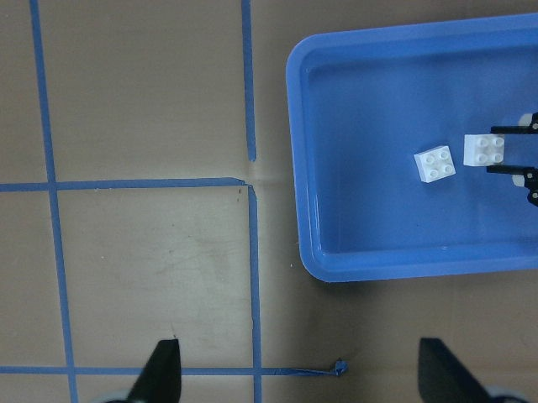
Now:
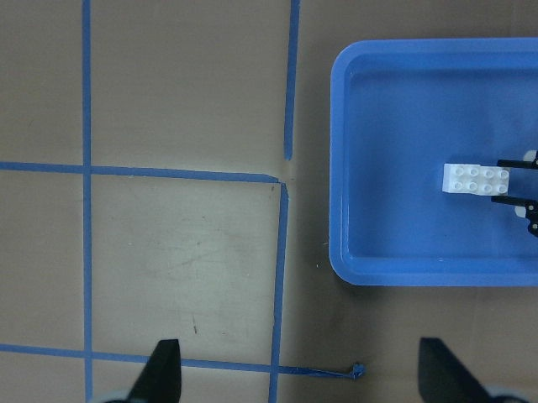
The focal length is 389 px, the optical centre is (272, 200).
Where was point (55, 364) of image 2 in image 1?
[40, 382]
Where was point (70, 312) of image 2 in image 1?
[49, 330]
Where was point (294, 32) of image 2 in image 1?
[247, 31]
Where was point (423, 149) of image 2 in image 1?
[387, 140]
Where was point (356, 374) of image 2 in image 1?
[339, 370]
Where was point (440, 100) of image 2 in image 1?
[401, 88]
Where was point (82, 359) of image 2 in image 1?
[65, 375]
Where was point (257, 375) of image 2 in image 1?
[241, 379]
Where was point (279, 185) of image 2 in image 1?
[246, 187]
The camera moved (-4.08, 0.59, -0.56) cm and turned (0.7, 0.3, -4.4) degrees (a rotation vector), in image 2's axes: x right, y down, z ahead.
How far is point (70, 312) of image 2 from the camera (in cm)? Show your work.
Match in image 1: (49, 330)
Lens distortion: small
Without the rotation = (49, 330) rotated by (-0.7, -0.3, 4.4) degrees = (36, 318)
Parallax in x = 36 - 70 = -34 px
Pixels from centre = 36 - 272 = -236 px
Depth = (focal length * move right - pixels from centre * move ahead) / parallax = (389 * (-4.08) - (-236) * (-0.56)) / (-34) = (-1587.12 - 132.16) / (-34) = -1719.28 / (-34) = 50.6 cm
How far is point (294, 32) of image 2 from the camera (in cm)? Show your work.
Match in image 1: (247, 31)
Lens distortion: small
Without the rotation = (247, 31) rotated by (-0.7, -0.3, 4.4) degrees = (258, 35)
Parallax in x = 258 - 294 = -36 px
Pixels from centre = 258 - 272 = -14 px
Depth = (focal length * move right - pixels from centre * move ahead) / parallax = (389 * (-4.08) - (-14) * (-0.56)) / (-36) = (-1587.12 - 7.84) / (-36) = -1594.96 / (-36) = 44.3 cm
